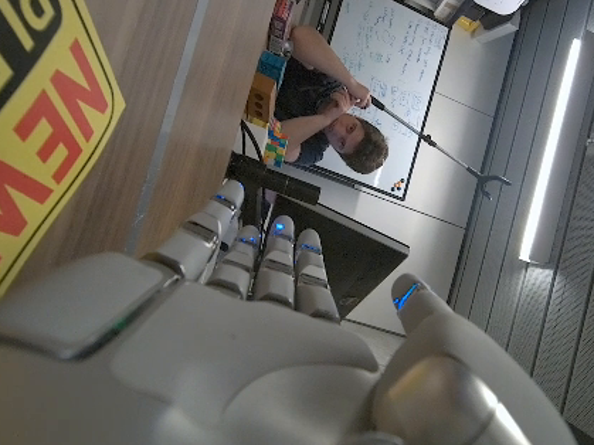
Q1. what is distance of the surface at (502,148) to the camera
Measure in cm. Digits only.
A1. 211.6

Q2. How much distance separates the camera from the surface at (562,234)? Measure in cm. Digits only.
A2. 149.9

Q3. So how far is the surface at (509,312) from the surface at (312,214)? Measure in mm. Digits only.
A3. 1603

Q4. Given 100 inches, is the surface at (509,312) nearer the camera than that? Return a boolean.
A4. True

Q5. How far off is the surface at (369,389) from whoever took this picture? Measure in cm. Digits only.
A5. 6.5

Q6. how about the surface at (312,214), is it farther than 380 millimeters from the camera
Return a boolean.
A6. True

